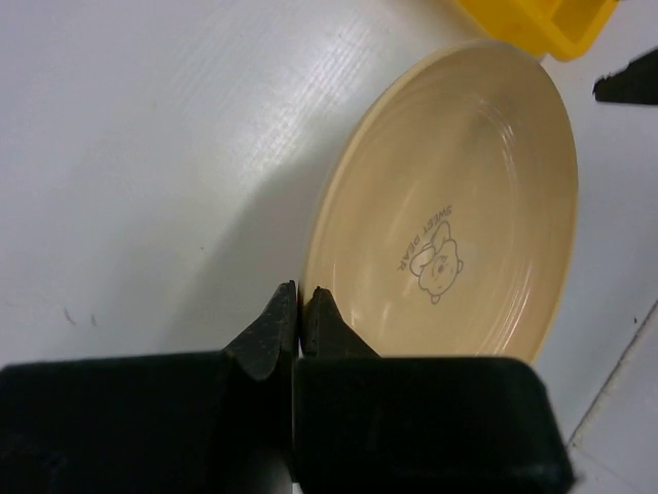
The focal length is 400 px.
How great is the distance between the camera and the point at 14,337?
28.6 cm

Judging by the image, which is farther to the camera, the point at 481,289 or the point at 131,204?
the point at 131,204

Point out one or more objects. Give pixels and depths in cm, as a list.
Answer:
- pale orange plate [453, 175]: 20.0 cm

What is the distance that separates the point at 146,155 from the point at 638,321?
1.691ft

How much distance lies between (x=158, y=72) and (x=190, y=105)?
0.031m

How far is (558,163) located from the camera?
0.221 m

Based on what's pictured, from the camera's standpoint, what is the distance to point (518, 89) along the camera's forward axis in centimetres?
19.0

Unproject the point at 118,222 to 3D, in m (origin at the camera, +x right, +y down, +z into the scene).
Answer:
(-0.156, -0.018, 0.292)

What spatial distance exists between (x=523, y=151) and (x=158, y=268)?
0.853 feet

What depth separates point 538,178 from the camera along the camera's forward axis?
22.5 cm

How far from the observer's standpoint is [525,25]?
1.024 ft

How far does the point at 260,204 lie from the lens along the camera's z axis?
31.7 cm

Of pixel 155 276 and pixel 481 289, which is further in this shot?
pixel 155 276

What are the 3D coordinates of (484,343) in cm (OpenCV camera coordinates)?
(8.7, 5.5, 22.9)

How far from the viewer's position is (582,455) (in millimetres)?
433

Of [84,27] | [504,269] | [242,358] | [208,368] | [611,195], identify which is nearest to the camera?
[208,368]

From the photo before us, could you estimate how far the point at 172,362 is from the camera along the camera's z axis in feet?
0.112

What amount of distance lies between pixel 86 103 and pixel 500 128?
270 mm
